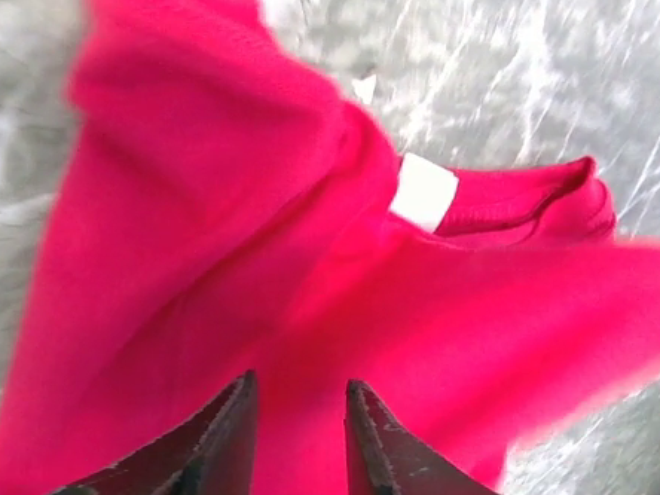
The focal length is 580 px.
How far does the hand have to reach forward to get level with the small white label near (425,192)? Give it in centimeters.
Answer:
8.6
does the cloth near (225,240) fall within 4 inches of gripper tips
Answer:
yep
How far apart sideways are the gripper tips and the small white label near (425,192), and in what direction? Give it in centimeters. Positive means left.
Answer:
-4.1
